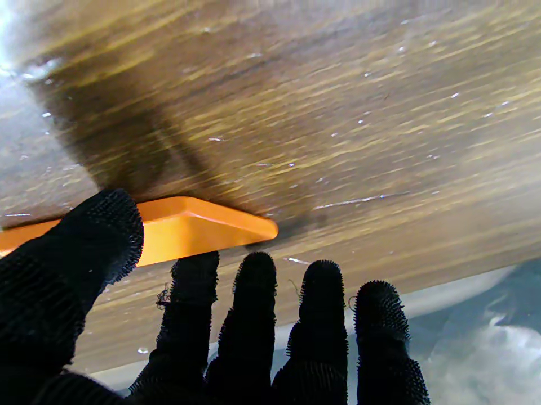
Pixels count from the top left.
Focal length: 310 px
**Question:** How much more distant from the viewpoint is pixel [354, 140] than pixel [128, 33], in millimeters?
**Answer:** 50 mm

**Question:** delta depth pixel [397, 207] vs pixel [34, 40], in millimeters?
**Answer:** 112 mm

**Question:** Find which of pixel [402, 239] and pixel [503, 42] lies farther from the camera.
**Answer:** pixel [402, 239]

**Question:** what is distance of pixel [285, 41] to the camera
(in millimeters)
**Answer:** 70 mm

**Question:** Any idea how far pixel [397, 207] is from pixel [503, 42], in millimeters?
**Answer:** 90 mm

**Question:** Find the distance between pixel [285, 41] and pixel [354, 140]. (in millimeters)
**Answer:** 48 mm

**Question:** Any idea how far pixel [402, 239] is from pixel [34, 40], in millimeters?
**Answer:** 212 mm

